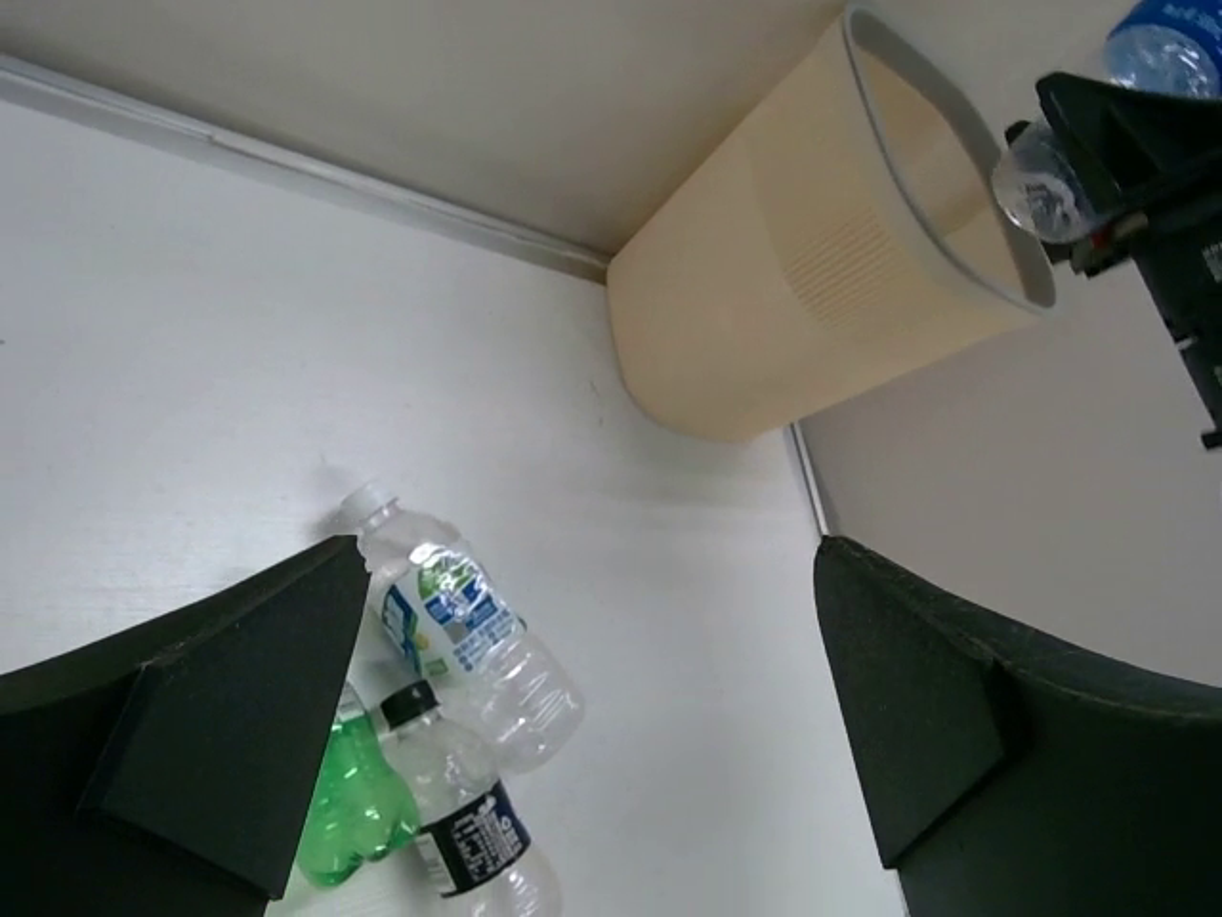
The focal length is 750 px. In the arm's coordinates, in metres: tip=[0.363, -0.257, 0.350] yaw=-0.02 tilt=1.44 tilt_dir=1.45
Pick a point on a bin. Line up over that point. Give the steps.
Bin: pixel (802, 308)
Going straight down, the gripper lands at: (200, 760)
Error right in the picture ≈ 0.287 m
Error up in the picture ≈ 0.316 m
Picture right, in the arm's axes = (cos(yaw), sin(yaw)) = (cos(-0.02), sin(-0.02)) = (1.000, -0.020)
Picture up, in the arm's axes = (-sin(yaw), cos(yaw)) = (0.020, 1.000)
Move = error right · picture right + error up · picture up = 0.287 · (1.000, -0.020) + 0.316 · (0.020, 1.000) = (0.293, 0.310) m
Target = tip + move = (0.363, -0.257) + (0.293, 0.310) = (0.656, 0.053) m
Length of the move = √(0.293² + 0.310²) = 0.427 m
Lined up before moving (within 0.02 m)? 0.427 ≥ 0.02, so no
